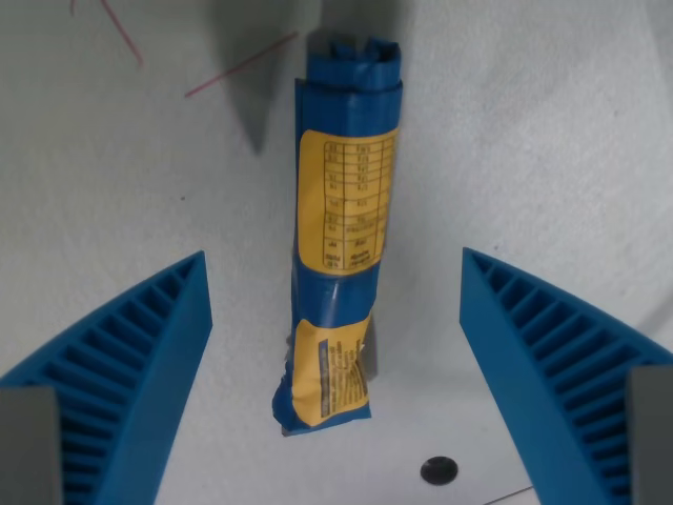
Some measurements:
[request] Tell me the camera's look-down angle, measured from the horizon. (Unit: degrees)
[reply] 64 degrees
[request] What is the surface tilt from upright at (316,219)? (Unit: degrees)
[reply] 55 degrees
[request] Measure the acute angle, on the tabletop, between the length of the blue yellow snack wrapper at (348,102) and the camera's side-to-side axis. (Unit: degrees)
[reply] 87 degrees
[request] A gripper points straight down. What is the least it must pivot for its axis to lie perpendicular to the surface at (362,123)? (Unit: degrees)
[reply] 9 degrees
